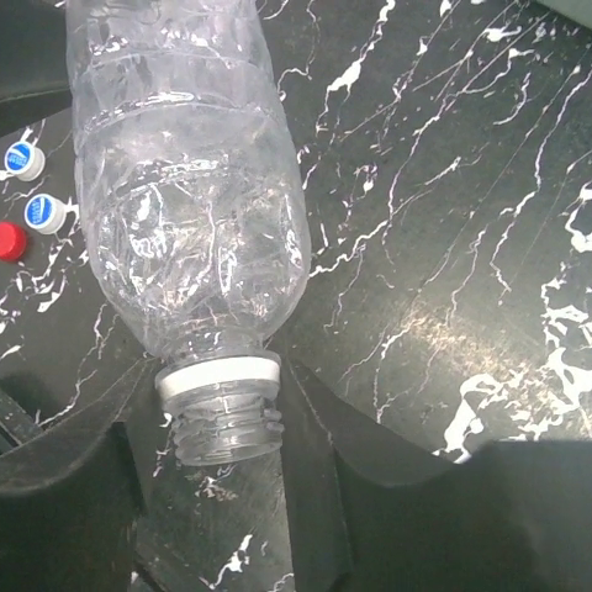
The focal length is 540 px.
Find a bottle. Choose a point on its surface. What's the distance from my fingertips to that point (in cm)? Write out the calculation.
Where the fingertips would meet: at (219, 370), depth ≈ 14.9 cm
Bottle: at (194, 227), depth ≈ 13.3 cm
Forward = object depth - fingertip depth = 13.3 - 14.9 = -1.6 cm
Right of the fingertips ≈ -0.6 cm
Down from the fingertips ≈ -3.7 cm
Straight-line distance = √(forward² + right² + down²) = √((-1.6)² + (-0.6)² + (-3.7)²) = 4.1 cm
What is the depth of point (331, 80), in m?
0.387
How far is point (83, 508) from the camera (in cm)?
6.6
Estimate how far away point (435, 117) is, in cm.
35.9
